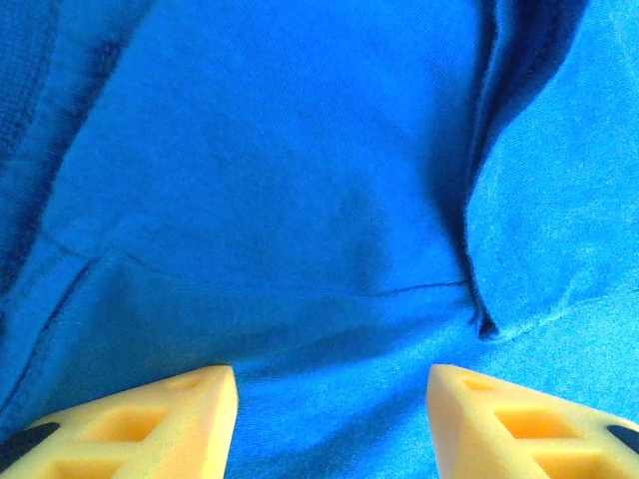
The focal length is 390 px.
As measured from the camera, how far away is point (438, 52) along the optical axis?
0.092 meters

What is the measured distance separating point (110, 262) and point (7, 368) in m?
0.026

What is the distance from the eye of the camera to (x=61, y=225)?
0.236 ft

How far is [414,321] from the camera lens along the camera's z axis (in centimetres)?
10.6

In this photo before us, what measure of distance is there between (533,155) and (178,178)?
0.306 ft

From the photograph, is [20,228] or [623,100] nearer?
[20,228]

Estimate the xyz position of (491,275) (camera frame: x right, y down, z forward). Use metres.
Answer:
(0.046, 0.010, 0.109)

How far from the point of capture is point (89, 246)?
74 mm

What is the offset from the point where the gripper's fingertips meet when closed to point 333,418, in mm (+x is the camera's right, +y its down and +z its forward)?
(1, 12, 9)

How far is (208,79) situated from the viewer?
0.076 metres

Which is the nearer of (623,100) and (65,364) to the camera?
(65,364)

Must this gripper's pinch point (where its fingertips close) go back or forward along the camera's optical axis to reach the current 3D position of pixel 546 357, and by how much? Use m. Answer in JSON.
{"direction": "forward", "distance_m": 0.038}

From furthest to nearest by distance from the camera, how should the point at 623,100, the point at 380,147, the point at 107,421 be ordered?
the point at 623,100 > the point at 380,147 > the point at 107,421

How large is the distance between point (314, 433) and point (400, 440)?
2.7 centimetres

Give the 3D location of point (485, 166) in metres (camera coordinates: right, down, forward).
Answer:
(0.041, -0.019, 0.100)

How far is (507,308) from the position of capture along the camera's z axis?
4.38 inches

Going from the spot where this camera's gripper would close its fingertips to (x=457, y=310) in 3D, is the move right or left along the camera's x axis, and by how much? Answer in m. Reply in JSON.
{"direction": "right", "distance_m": 0.037}

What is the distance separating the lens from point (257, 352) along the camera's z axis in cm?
9.0

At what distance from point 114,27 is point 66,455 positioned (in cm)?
7.1

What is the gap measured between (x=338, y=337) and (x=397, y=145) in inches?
1.94

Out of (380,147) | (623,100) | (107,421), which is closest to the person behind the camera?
(107,421)

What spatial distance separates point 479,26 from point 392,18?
0.024 metres

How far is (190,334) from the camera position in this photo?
85 mm

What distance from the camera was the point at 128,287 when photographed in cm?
7.8

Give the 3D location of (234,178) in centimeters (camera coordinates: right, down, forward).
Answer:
(-1.9, -1.3, 8.3)

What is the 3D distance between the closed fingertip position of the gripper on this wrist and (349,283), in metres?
0.025

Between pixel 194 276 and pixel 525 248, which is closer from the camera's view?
pixel 194 276
